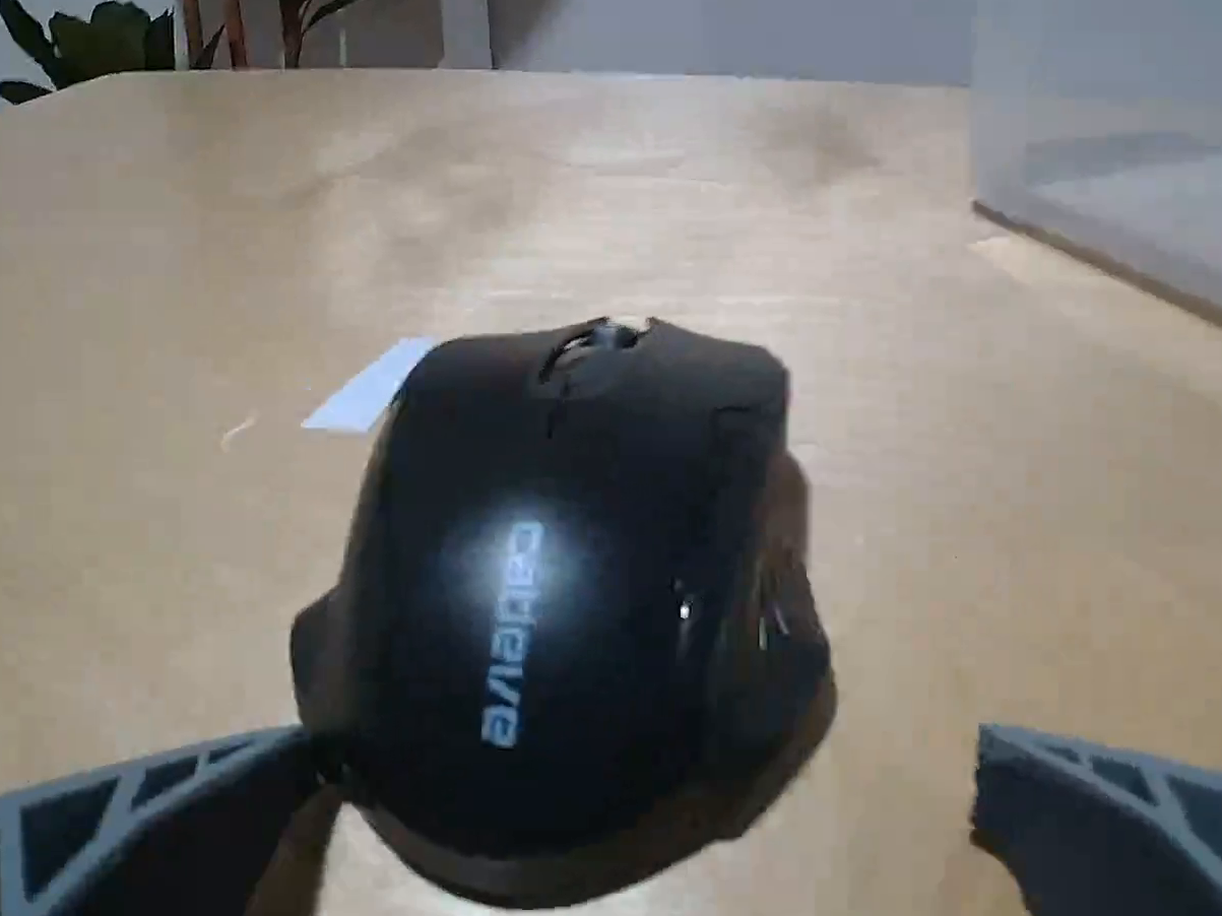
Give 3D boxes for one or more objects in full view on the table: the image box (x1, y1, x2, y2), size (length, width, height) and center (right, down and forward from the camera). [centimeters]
1. black computer mouse: [291, 320, 831, 903]; [6.0, 5.9, 4.4]; [-0.5, 1.7, 12.3] cm

